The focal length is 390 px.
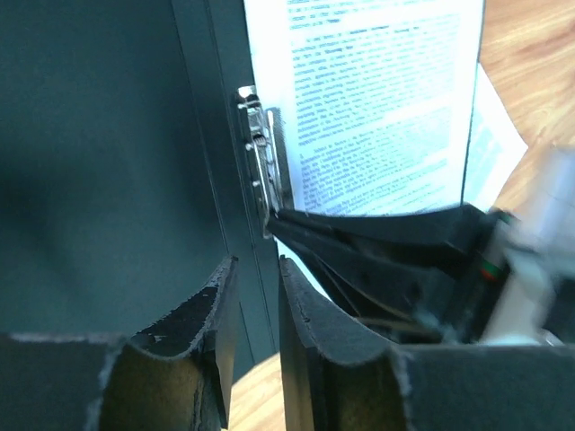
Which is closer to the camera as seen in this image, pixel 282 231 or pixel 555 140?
pixel 282 231

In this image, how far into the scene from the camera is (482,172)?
1.353ft

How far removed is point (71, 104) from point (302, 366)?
6.79 inches

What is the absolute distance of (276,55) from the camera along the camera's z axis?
0.764 feet

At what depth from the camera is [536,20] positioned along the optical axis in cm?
39.0

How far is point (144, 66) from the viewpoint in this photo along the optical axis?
7.54 inches

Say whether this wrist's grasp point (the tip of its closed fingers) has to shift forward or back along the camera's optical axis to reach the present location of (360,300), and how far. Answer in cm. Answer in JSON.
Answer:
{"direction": "forward", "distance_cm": 6.0}

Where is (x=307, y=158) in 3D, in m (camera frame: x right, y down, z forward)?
(0.014, -0.039, 0.271)

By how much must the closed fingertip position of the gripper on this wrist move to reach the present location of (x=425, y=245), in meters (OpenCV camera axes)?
(0.072, -0.005, 0.028)

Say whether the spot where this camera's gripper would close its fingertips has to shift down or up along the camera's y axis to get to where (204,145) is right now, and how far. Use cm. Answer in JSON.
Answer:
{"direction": "up", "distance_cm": 6.0}

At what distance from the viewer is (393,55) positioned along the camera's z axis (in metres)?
0.29

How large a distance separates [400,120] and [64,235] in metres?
0.25

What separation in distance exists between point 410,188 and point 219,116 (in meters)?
0.19

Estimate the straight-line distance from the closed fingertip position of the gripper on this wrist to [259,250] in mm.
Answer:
121

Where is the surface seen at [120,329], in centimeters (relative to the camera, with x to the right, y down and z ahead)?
(-10.0, 6.9, 22.6)

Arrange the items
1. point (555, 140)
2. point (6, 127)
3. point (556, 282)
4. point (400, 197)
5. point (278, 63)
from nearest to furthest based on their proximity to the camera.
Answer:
point (556, 282), point (6, 127), point (278, 63), point (400, 197), point (555, 140)

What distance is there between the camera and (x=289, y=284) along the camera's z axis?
112 mm

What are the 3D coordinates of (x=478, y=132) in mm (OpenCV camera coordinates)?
(183, -80, 385)

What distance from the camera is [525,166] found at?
0.47 metres

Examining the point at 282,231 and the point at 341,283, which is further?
the point at 282,231

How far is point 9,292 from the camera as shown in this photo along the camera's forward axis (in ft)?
0.60

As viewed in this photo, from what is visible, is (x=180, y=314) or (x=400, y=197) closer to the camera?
(x=180, y=314)

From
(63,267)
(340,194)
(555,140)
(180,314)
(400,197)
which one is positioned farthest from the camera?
(555,140)

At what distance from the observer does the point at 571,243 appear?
0.357ft

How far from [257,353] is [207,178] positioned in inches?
5.85

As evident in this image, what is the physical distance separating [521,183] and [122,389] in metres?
0.53

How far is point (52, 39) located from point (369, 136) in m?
0.21
